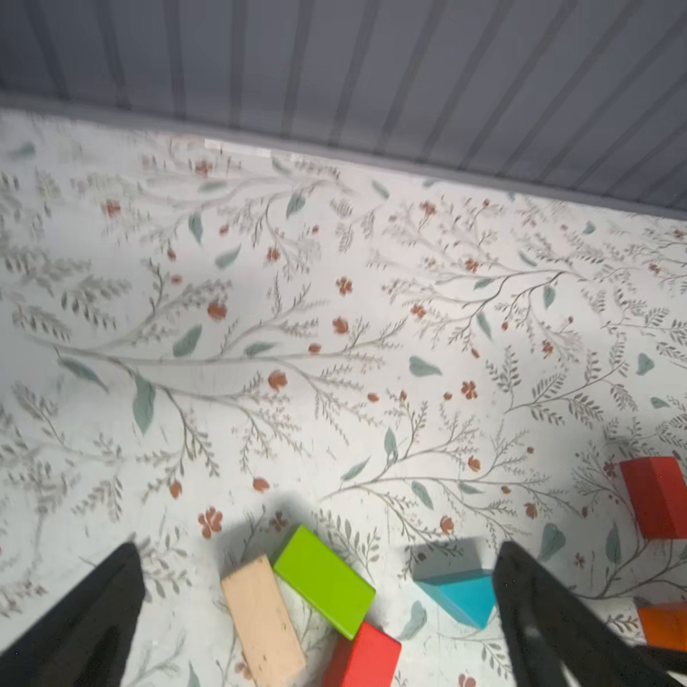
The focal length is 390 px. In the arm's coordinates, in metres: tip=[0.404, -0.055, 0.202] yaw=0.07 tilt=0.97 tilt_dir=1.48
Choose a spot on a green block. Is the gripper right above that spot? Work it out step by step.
Green block: pixel (322, 578)
Where the gripper would land: (258, 561)
Gap right in the image ≈ 0.039 m
Gap up in the image ≈ -0.009 m
Image right, in the arm's axes = (cos(yaw), sin(yaw)) = (cos(0.07), sin(0.07)) = (0.998, 0.070)
Image up, in the arm's axes = (-sin(yaw), cos(yaw)) = (-0.070, 0.998)
Move = gap right * image right + gap up * image up = 0.039 * (0.998, 0.070) + (-0.009) * (-0.070, 0.998) = (0.040, -0.006) m
Goal = tip + move = (0.404, -0.055) + (0.040, -0.006) = (0.444, -0.061) m
Distance to move = sqrt(0.040^2 + (-0.006)^2) = 0.040 m
Lined up (within 0.02 m)? 0.040 >= 0.02, so no
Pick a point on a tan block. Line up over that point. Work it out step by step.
Tan block: pixel (253, 595)
Where the gripper would land: (258, 561)
Gap right in the image ≈ -0.001 m
Gap up in the image ≈ -0.016 m
Image right, in the arm's axes = (cos(yaw), sin(yaw)) = (cos(0.07), sin(0.07)) = (0.998, 0.070)
Image up, in the arm's axes = (-sin(yaw), cos(yaw)) = (-0.070, 0.998)
Move = gap right * image right + gap up * image up = -0.001 * (0.998, 0.070) + (-0.016) * (-0.070, 0.998) = (0.000, -0.016) m
Goal = tip + move = (0.404, -0.055) + (0.000, -0.016) = (0.404, -0.071) m
Distance to move = sqrt(0.000^2 + (-0.016)^2) = 0.016 m
Already lined up (within 0.02 m)? 0.016 < 0.02, so yes
